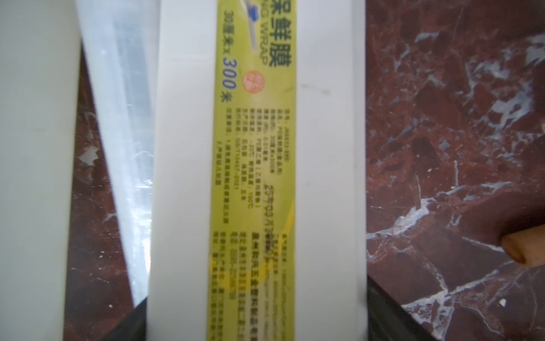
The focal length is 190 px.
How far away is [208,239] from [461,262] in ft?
0.730

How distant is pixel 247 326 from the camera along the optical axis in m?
0.066

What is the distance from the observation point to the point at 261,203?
68 millimetres

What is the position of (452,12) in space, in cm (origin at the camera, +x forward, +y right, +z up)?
(13.0, 12.7, 10.1)

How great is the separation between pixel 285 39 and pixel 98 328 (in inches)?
13.34

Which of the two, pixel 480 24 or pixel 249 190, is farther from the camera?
pixel 480 24

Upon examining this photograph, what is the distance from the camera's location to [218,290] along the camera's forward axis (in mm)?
66

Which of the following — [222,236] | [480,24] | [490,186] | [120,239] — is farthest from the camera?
[120,239]

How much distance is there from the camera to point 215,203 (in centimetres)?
6.7

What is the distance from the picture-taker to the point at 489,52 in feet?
0.437

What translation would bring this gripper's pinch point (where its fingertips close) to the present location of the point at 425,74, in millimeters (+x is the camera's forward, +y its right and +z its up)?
(44, 115, 116)

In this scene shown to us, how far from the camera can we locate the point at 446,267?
169 millimetres

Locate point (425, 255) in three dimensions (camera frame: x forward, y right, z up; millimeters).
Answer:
(169, 140, -70)

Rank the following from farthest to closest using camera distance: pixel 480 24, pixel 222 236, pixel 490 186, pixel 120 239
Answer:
pixel 120 239
pixel 490 186
pixel 480 24
pixel 222 236

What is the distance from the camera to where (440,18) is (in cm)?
13.2

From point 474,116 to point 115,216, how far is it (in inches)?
12.56

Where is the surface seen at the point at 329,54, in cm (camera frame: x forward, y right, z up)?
(7.0, 2.3, 4.0)

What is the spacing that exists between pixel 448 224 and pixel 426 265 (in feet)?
0.129

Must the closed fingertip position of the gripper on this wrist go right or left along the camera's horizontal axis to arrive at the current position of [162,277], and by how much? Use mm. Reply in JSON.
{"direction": "left", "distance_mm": 36}

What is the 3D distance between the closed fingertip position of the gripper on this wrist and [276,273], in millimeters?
33

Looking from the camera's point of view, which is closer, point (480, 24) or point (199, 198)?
point (199, 198)

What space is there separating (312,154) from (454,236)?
182 mm

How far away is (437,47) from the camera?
13.5cm

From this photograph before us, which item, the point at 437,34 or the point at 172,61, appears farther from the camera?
the point at 437,34

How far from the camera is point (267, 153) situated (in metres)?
0.068

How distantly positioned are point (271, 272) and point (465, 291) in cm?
21.8

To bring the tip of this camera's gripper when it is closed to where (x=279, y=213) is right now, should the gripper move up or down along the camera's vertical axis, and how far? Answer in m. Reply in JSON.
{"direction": "up", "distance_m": 0.037}
